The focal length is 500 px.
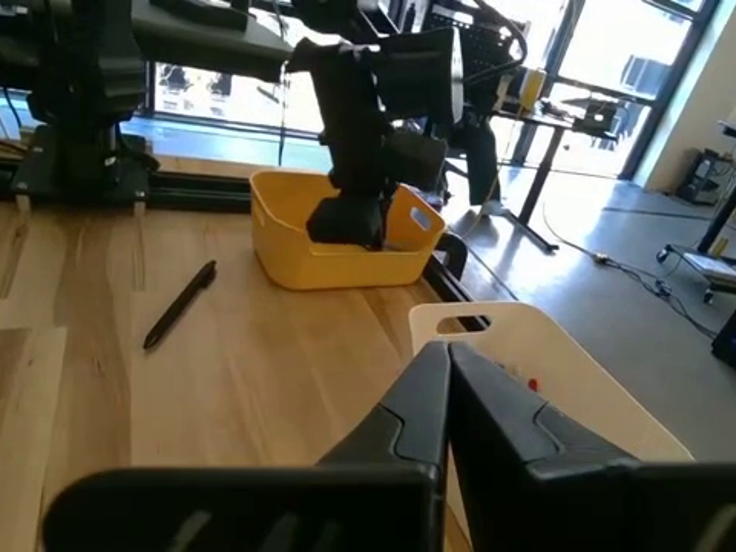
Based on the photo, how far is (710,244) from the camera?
3.280 m

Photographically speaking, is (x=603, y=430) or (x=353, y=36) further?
(x=353, y=36)

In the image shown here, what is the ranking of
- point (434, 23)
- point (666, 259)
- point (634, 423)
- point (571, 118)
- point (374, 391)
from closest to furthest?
point (634, 423), point (374, 391), point (434, 23), point (571, 118), point (666, 259)

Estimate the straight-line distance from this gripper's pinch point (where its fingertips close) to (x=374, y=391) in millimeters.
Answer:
314

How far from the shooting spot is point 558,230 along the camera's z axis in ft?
11.119

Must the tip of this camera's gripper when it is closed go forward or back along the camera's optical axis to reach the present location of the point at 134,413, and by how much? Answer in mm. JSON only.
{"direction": "forward", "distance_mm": 236}

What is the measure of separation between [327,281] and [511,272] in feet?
7.507

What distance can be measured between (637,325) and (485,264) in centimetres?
83.1

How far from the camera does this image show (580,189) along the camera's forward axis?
444.3 cm

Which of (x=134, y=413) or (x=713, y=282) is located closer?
(x=134, y=413)

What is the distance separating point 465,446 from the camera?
0.277 feet

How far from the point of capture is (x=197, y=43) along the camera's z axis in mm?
887

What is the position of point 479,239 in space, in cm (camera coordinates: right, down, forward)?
(66.8, -21.5, 293.2)

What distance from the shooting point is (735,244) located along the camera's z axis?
11.943ft

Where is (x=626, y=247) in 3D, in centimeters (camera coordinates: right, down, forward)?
(184.5, -20.3, 340.8)

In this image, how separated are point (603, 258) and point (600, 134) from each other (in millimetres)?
798

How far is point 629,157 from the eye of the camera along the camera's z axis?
497.1 cm

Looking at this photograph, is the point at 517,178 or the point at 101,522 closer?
the point at 101,522

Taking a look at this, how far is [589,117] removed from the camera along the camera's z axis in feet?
8.872

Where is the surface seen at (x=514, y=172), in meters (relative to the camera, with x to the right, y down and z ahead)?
(1.219, -0.860, 4.046)

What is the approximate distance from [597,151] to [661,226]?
107.6 cm

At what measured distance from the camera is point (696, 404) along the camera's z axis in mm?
1943

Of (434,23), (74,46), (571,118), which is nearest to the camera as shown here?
(74,46)

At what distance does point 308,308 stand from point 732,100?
5.846 m

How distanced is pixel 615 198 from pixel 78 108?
188.50 inches

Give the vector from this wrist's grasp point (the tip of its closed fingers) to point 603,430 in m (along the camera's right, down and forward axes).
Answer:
(0.159, 0.097, 0.253)

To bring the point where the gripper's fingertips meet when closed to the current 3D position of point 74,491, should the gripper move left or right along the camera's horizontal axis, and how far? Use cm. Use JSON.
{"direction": "left", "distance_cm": 4.0}
